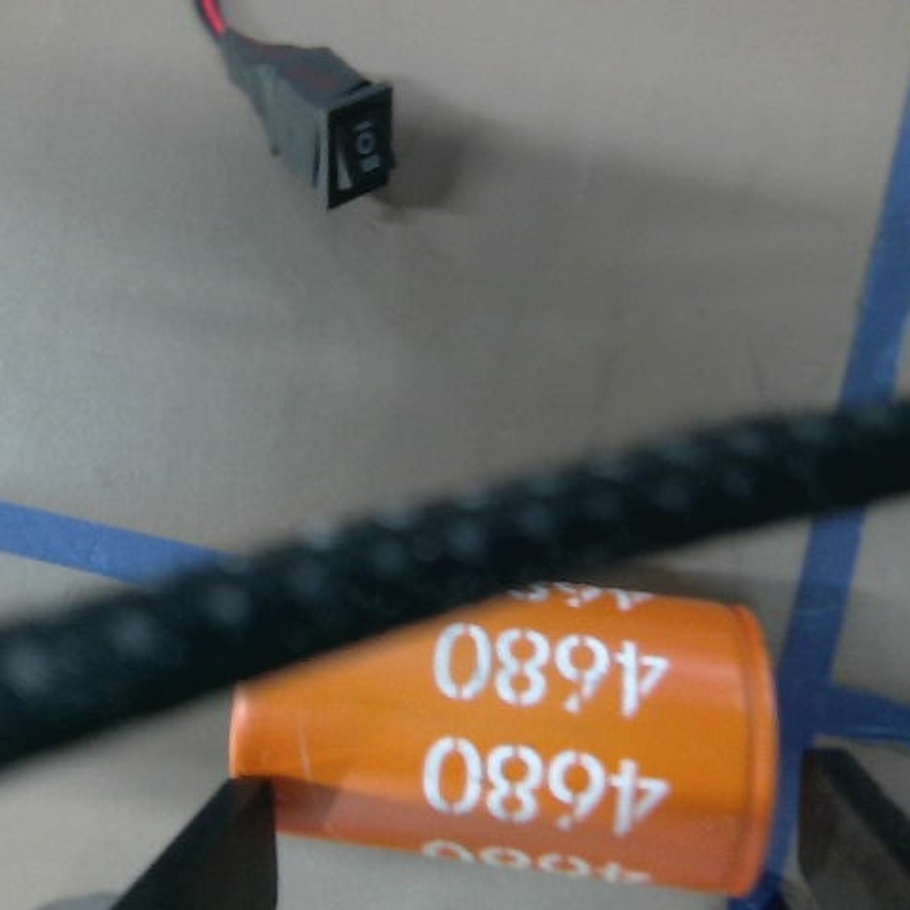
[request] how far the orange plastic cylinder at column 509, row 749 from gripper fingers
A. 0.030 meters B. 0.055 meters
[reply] A. 0.030 meters
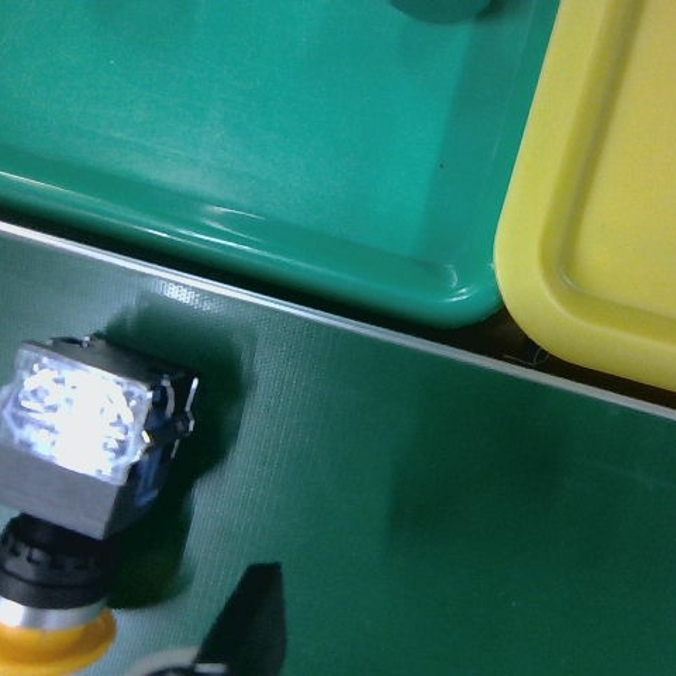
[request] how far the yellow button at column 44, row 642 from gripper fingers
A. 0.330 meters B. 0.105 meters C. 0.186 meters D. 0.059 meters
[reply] B. 0.105 meters
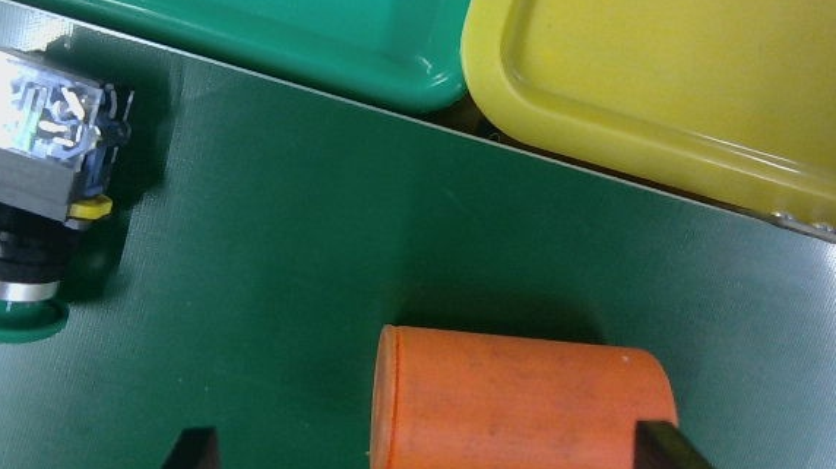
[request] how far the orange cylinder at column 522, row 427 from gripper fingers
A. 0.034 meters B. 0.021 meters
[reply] A. 0.034 meters
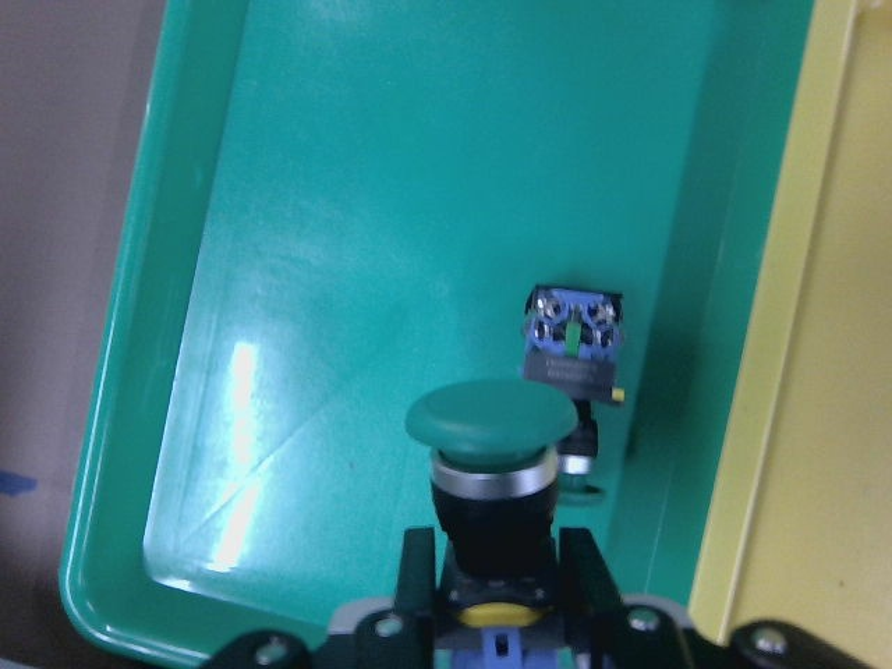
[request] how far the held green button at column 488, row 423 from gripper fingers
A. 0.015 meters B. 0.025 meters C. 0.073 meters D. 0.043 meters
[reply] D. 0.043 meters
